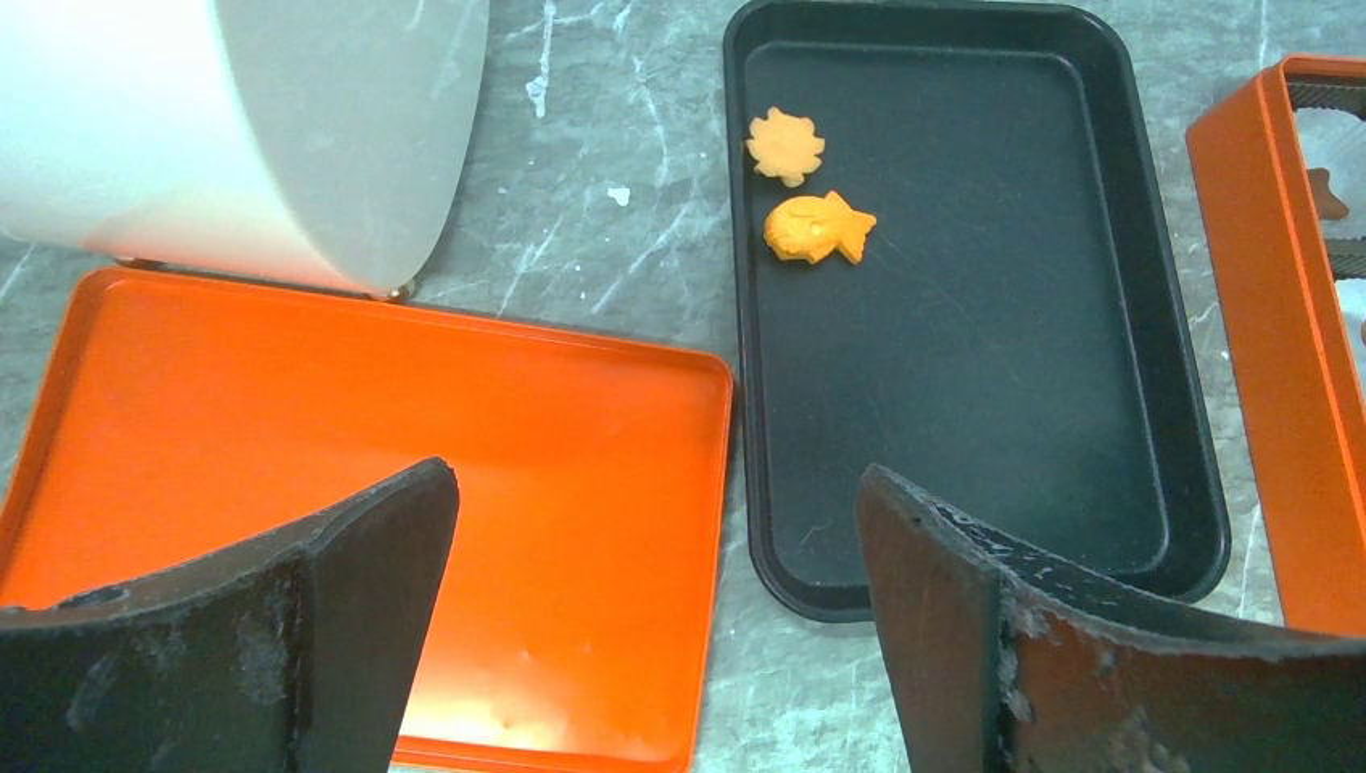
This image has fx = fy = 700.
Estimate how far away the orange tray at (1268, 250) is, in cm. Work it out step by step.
Real span ~ 27.3 cm
Edge pixels: (1276, 65), (1276, 578)
Span in pixels = 578 - 65 = 513 px
Distance = focal length * real span / span in pixels = 700 * 27.3 / 513 = 37.3 cm
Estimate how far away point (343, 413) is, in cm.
34.0
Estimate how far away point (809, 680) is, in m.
0.329
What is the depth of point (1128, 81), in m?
0.400
